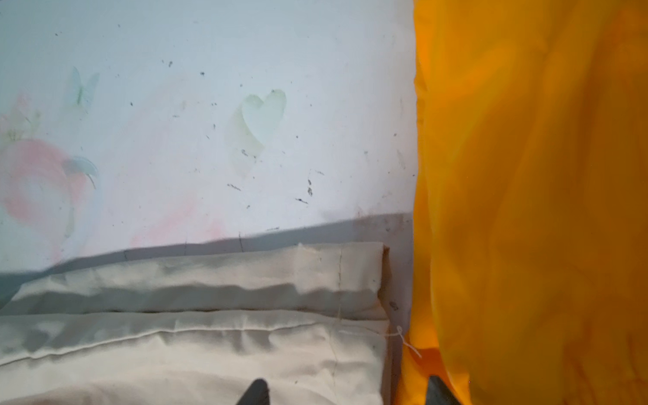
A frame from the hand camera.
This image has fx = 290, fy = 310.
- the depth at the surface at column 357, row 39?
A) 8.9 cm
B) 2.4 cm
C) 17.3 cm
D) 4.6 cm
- C)
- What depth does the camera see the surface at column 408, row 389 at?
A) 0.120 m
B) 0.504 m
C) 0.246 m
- A)
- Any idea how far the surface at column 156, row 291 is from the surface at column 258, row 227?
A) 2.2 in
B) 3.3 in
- B)
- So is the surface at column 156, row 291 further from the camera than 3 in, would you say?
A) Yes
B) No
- A)
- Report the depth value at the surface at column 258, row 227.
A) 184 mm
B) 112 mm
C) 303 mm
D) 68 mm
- A)
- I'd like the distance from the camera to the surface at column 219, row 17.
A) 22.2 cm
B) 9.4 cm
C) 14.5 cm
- A)
